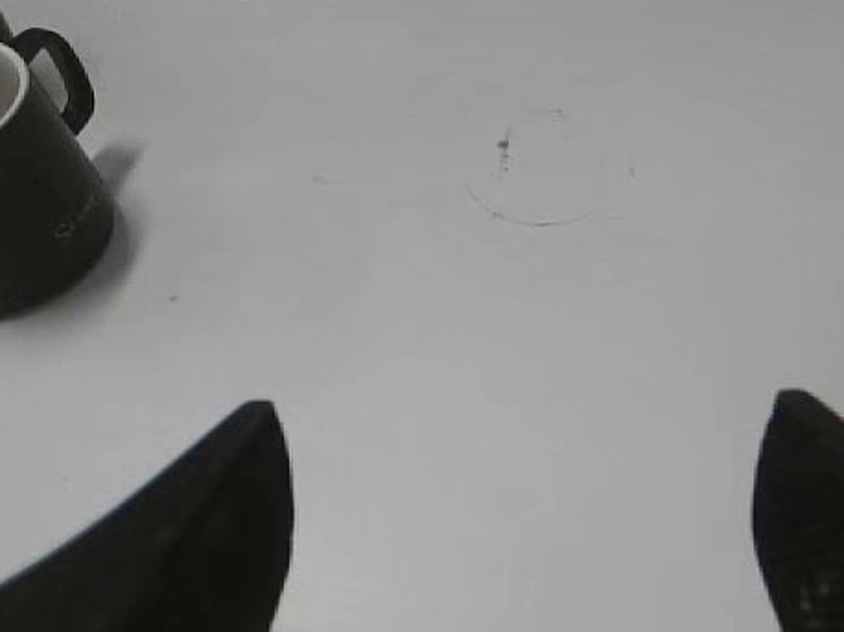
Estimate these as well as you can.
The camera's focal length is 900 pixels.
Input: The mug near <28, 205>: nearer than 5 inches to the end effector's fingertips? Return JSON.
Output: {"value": false}
